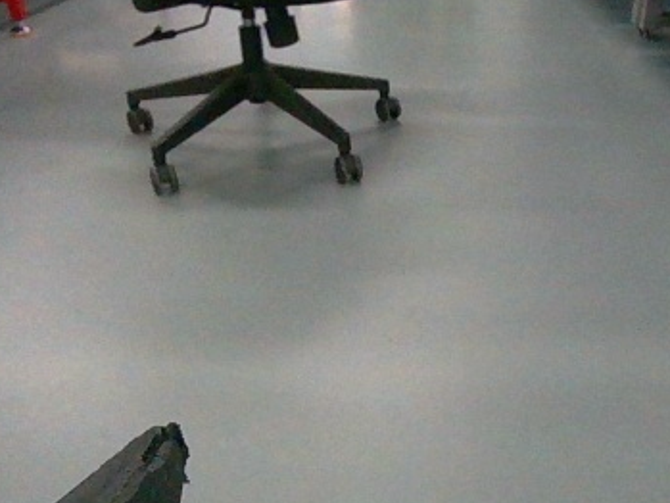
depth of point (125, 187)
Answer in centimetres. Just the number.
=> 163.5
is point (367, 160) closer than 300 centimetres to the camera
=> Yes
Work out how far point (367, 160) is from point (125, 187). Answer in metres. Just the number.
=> 0.511
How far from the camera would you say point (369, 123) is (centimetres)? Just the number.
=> 191.0
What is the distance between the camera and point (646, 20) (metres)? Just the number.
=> 2.531
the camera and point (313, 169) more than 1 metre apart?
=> Yes
